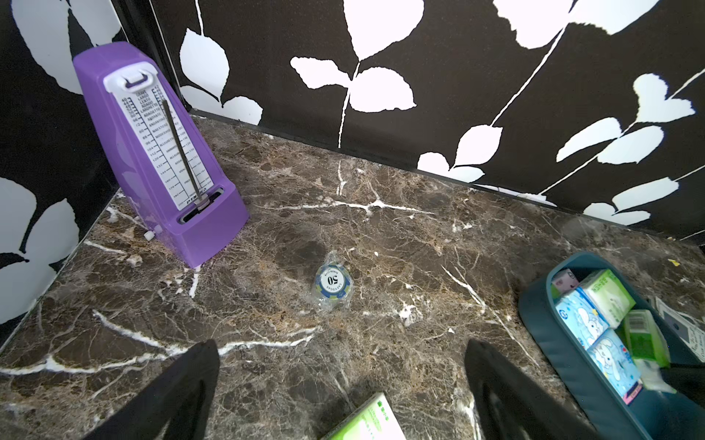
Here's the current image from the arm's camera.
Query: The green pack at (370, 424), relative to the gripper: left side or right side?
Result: right
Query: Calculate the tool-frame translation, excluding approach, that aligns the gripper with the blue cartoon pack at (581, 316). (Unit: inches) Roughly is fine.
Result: 12 inches right and 7 inches down
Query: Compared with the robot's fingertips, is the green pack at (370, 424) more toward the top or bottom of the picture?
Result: bottom
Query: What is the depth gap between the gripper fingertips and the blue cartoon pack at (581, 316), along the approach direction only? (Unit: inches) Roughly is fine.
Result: around 6 inches
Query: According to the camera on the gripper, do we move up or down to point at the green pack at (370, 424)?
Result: down
